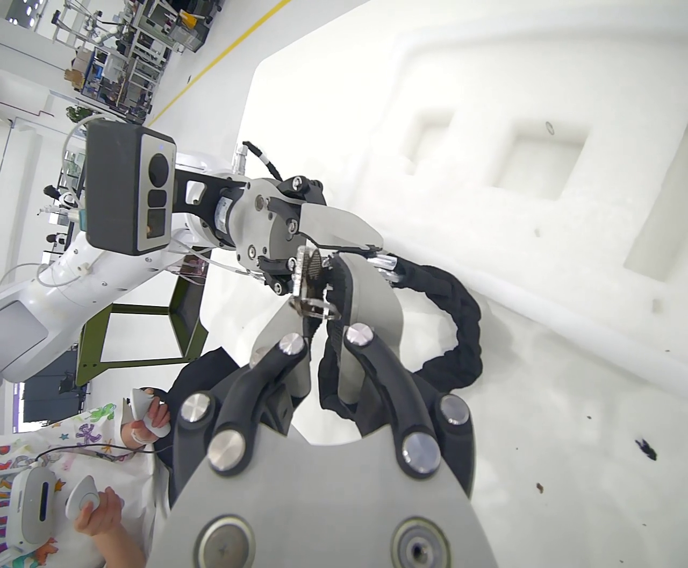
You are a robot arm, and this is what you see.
Input: Tell me whether point x=560, y=46 is closer to the camera than point x=193, y=42.
Output: yes
Input: Tell me whether point x=552, y=220 is closer to the camera than point x=179, y=54.
Output: yes
Input: Tell me whether point x=401, y=70 is closer to the camera than point x=227, y=139.
Output: yes
Input: Taking depth into account, what's the distance between point x=224, y=321 and point x=227, y=139?
Output: 232.0 cm or so.
Input: Give me the range from the camera to point x=224, y=321.
Output: Estimated at 51.3 cm.
Input: Not the pixel distance, the real one: how far is point x=552, y=220 from point x=179, y=54?
Output: Straight line: 586.0 cm.
